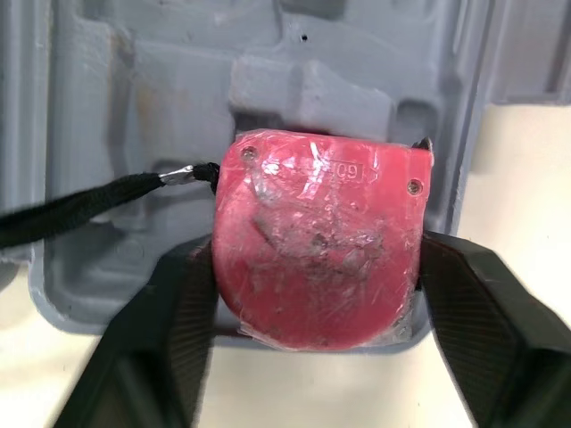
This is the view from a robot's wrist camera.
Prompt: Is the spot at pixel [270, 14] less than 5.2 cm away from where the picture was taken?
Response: no

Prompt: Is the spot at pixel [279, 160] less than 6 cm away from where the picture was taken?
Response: no

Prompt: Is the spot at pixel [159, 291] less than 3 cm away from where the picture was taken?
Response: no

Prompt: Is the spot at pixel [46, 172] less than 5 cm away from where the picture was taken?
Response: no

